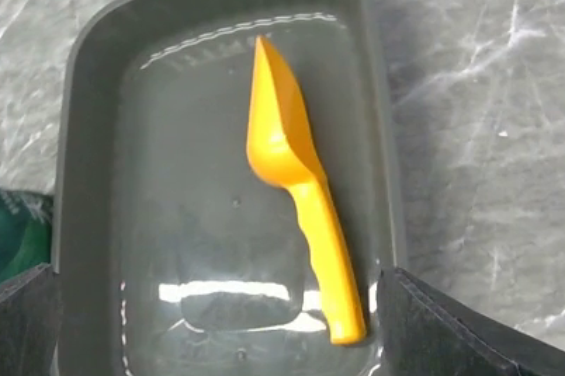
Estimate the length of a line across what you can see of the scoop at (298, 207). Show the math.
Real size ≈ 20.8 cm
Edge pixels: (254, 59), (339, 344)
Size in pixels = √((339 - 254)² + (344 - 59)²) = 297 px
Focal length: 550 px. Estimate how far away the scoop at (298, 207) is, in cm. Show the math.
Distance from the camera = focal length · real size / size in pixels = 550 · 20.8 / 297 = 38.5 cm
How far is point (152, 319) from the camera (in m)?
0.45
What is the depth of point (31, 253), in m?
0.42
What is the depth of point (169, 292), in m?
0.45
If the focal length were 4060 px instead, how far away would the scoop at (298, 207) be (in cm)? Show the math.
Distance from the camera = focal length · real size / size in pixels = 4060 · 20.8 / 297 = 284.3 cm
